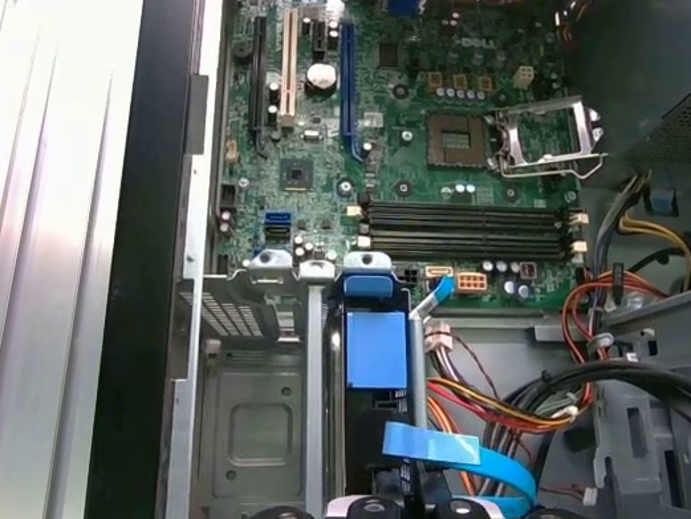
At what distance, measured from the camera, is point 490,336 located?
34.6cm

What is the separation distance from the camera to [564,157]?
0.355 meters

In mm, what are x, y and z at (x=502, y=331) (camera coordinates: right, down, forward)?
(105, 48, 347)

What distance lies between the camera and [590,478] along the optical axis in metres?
0.328

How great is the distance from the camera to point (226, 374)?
0.328 m

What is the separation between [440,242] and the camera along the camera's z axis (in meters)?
0.343

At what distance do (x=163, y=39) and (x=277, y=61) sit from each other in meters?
0.197

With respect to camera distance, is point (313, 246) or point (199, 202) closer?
point (199, 202)

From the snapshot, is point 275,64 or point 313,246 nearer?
point 313,246

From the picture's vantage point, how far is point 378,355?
0.597ft

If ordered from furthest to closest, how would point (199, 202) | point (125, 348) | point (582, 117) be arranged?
point (582, 117)
point (199, 202)
point (125, 348)

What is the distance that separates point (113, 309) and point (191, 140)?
64 millimetres

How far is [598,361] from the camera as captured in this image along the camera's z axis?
272 millimetres

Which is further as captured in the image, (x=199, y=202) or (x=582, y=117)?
(x=582, y=117)

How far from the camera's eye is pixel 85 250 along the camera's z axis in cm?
34.8

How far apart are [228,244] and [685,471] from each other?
32.1cm

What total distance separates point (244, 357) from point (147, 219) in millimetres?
177

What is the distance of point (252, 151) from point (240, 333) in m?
0.127

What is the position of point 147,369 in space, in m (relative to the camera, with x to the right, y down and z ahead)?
(-0.059, 0.033, 0.158)

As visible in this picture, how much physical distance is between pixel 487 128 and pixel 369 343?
252 millimetres

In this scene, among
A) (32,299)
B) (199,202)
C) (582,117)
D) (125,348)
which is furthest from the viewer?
(582,117)

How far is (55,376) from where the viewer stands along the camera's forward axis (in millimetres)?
323

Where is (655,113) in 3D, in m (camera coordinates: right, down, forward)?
(0.182, -0.086, 0.301)
